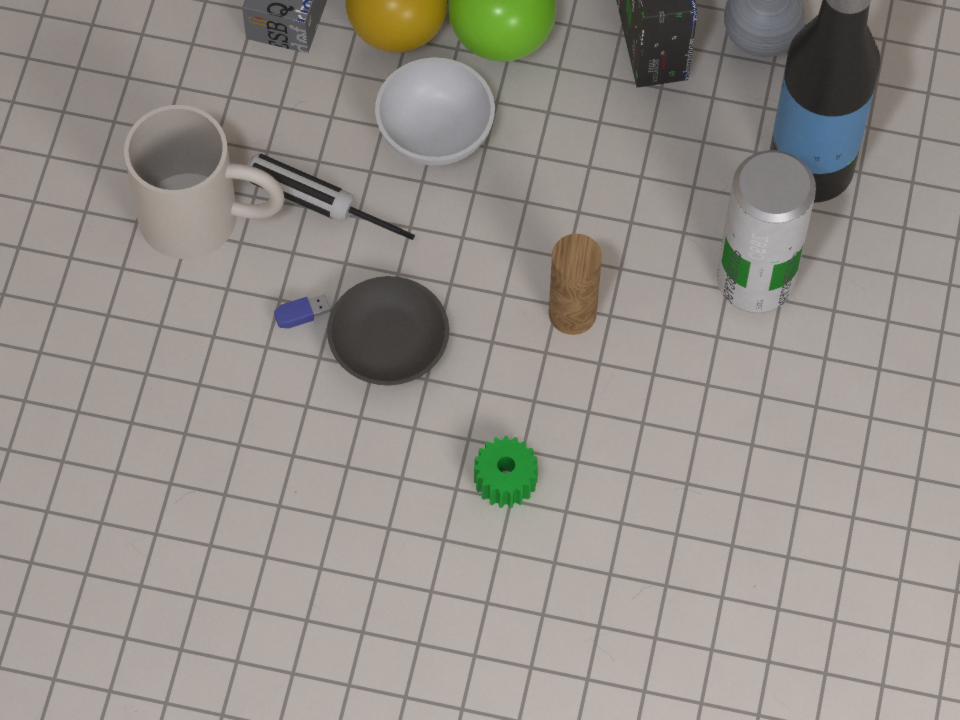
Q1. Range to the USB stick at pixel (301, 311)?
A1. 192cm

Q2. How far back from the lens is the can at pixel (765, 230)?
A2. 183cm

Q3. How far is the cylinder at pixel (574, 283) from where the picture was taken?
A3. 186cm

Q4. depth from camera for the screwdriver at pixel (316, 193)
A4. 195cm

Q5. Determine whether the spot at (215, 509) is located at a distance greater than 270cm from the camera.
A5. No

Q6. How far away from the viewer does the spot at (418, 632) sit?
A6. 183cm

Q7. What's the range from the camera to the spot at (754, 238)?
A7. 184cm

